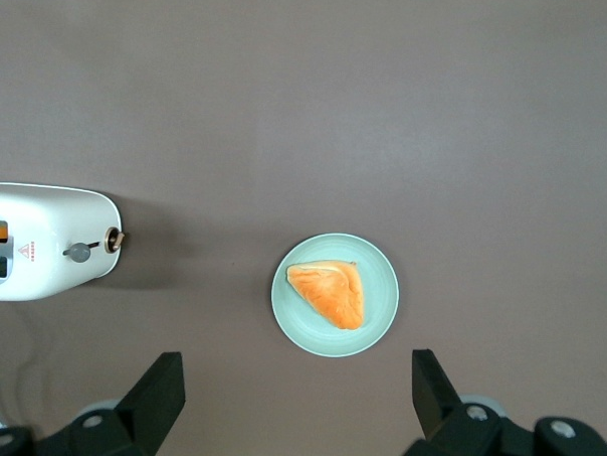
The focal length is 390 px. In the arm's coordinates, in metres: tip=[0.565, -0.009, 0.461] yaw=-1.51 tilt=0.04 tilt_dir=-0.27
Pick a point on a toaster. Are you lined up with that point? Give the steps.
Toaster: pixel (61, 234)
Spot straight below the gripper: (317, 223)
Gap right in the picture ≈ -0.306 m
Gap up in the picture ≈ 0.009 m (measured parallel to the ground, though from here the point appears below the landing spot)
Picture right, in the arm's axes = (cos(yaw), sin(yaw)) = (cos(-1.51), sin(-1.51)) = (0.061, -0.998)
Picture up, in the arm's axes = (-sin(yaw), cos(yaw)) = (0.998, 0.061)
Move = gap right · picture right + gap up · picture up = -0.306 · (0.061, -0.998) + 0.009 · (0.998, 0.061) = (-0.010, 0.306) m
New position = tip + move = (0.565, -0.009) + (-0.010, 0.306) = (0.555, 0.297) m
Length of the move = √((-0.010)² + 0.306²) = 0.306 m
Lined up (within 0.02 m)? 0.306 ≥ 0.02, so no
